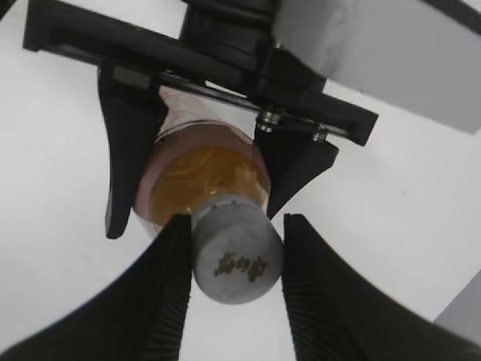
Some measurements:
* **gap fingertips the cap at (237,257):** 0.013m
